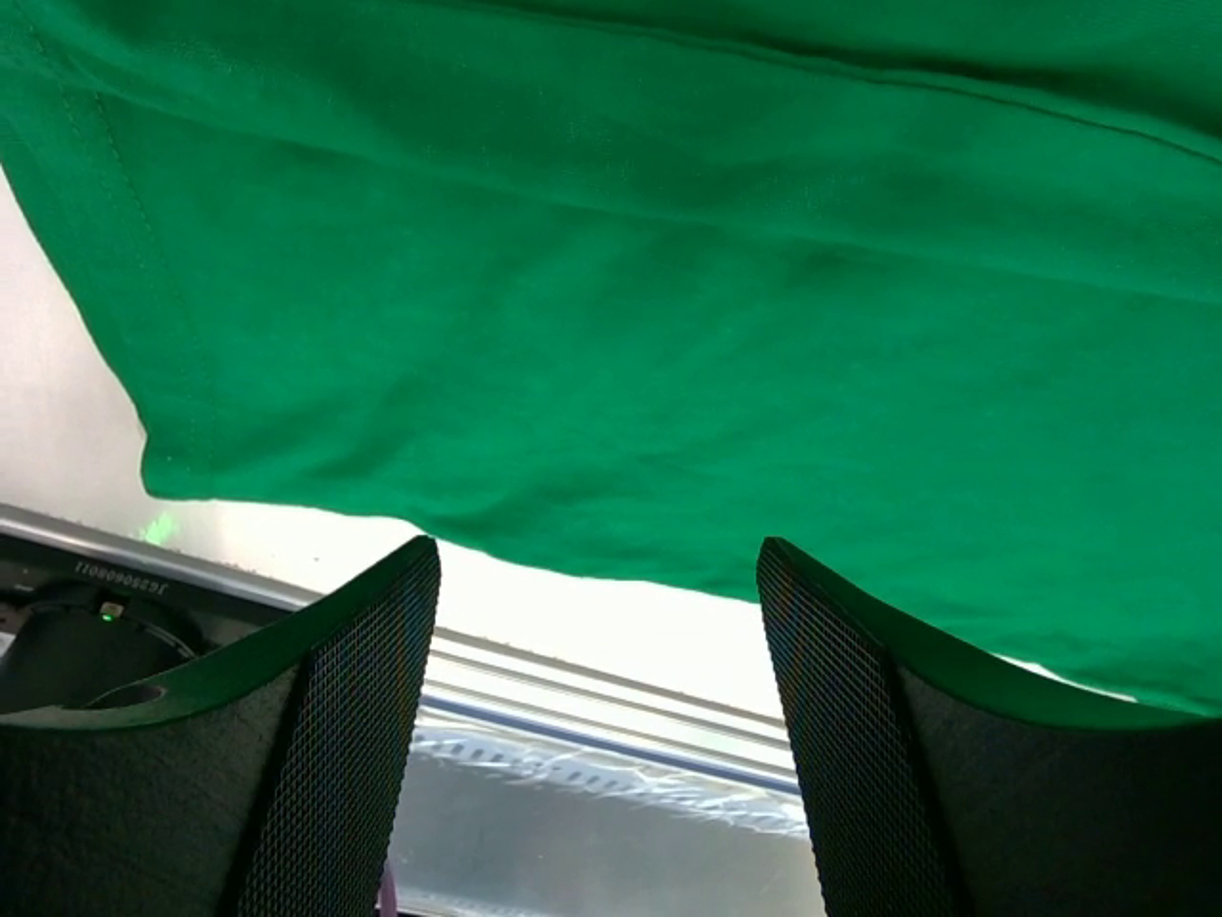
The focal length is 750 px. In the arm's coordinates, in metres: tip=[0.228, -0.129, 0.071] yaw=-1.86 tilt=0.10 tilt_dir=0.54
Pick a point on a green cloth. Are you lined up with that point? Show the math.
Green cloth: at (592, 287)
Going straight down, the gripper lands at: (615, 355)
Offset right in the image ~ -0.005 m
Offset up in the image ~ 0.020 m
Image right, in the arm's axes = (cos(yaw), sin(yaw)) = (cos(-1.86), sin(-1.86)) = (-0.285, -0.958)
Image up, in the arm's axes = (-sin(yaw), cos(yaw)) = (0.958, -0.285)
Move = offset right * image right + offset up * image up = -0.005 * (-0.285, -0.958) + 0.020 * (0.958, -0.285) = (0.021, -0.001) m
New position = tip + move = (0.228, -0.129) + (0.021, -0.001) = (0.249, -0.130) m
Length of the move = sqrt(0.021**2 + (-0.001)**2) = 0.021 m
Lined up (within 0.02 m)? 0.021 >= 0.02, so no
